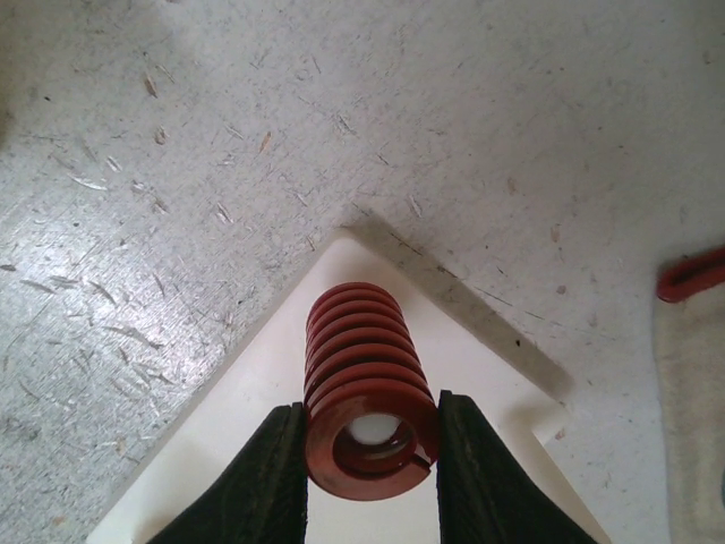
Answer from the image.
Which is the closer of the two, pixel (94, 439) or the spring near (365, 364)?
I'd say the spring near (365, 364).
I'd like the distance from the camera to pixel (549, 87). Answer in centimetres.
14.6 cm from the camera.
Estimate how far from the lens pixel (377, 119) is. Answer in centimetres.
The depth is 14.3 cm.
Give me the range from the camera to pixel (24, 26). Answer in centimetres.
Estimated at 12.4 cm.
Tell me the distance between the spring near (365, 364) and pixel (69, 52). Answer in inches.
That's roughly 4.9 in.
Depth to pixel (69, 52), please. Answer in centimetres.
I'd say 12.7 cm.
